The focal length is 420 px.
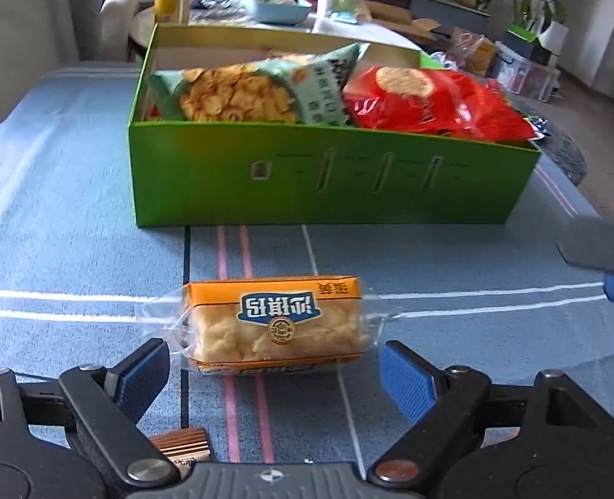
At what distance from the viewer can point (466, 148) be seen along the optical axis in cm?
24.7

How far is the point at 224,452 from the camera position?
0.496ft

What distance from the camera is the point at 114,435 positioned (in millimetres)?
68

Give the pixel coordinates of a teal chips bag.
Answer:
(249,90)

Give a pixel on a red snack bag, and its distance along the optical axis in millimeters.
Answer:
(436, 102), 258 millimeters

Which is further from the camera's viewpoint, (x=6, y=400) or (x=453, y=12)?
(x=453, y=12)

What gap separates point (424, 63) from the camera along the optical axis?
398mm

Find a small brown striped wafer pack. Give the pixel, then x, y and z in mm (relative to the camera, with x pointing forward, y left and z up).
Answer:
(182,443), at (148, 47, -76)

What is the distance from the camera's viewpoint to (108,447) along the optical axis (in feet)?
0.208

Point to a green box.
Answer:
[329, 175]

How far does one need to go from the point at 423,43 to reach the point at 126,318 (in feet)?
7.971

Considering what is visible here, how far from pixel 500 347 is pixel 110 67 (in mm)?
445

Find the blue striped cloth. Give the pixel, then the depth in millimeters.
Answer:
(46, 231), 213 millimeters

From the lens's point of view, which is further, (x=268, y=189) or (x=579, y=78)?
(x=579, y=78)

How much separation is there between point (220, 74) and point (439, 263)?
0.567 ft

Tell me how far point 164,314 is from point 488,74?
2909mm

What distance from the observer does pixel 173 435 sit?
150 mm

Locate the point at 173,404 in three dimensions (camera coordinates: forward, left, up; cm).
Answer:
(16.1, 5.5, -6.5)

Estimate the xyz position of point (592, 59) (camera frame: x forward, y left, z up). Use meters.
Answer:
(3.224, -2.916, 1.880)

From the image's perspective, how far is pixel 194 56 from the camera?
13.77 inches

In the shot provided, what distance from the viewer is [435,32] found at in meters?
2.317
